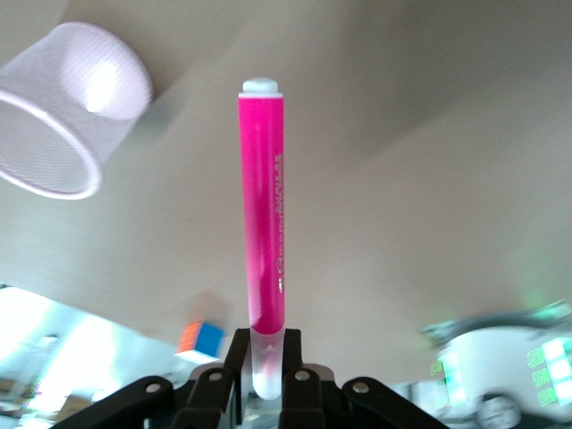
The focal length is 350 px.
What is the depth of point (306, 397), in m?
0.105
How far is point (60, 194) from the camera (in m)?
0.254
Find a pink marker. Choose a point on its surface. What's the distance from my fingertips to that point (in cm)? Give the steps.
Where the fingertips would meet: pixel (267, 349), depth ≈ 16.4 cm
Pink marker: pixel (261, 102), depth ≈ 11.1 cm
Ahead = object depth - fingertip depth = 11.1 - 16.4 = -5.3 cm
Right of the fingertips ≈ 0.2 cm
Down from the fingertips ≈ -9.9 cm
Straight-line distance = √(ahead² + right² + down²) = √((-5.3)² + 0.2² + (-9.9)²) = 11.2 cm
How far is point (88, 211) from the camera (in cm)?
44.0
